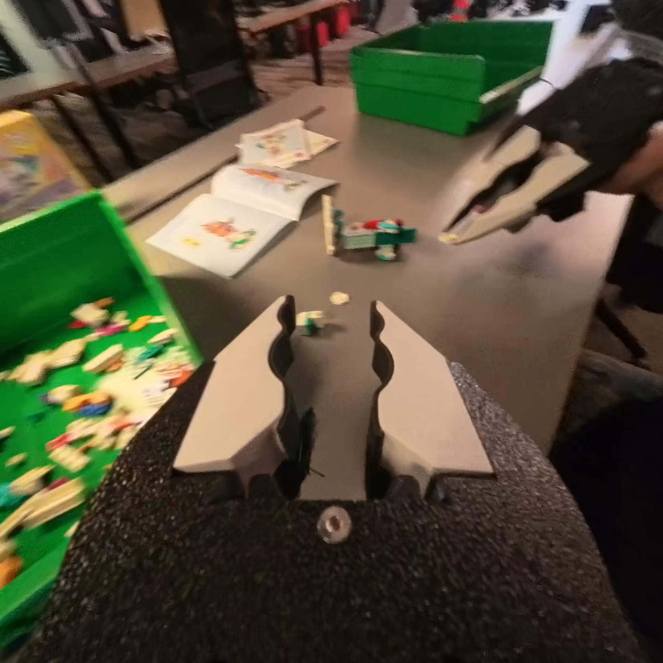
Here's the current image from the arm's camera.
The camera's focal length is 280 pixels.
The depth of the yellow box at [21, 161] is 35.0 cm.
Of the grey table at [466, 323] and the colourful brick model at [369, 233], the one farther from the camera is the colourful brick model.
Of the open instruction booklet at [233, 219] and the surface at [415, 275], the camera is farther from the open instruction booklet at [233, 219].
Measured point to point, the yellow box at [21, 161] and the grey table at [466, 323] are 56.3 cm apart.
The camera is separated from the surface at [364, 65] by 52.2 cm.
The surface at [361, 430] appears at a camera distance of 21.3 cm.
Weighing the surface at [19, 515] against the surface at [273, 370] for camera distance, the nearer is the surface at [273, 370].
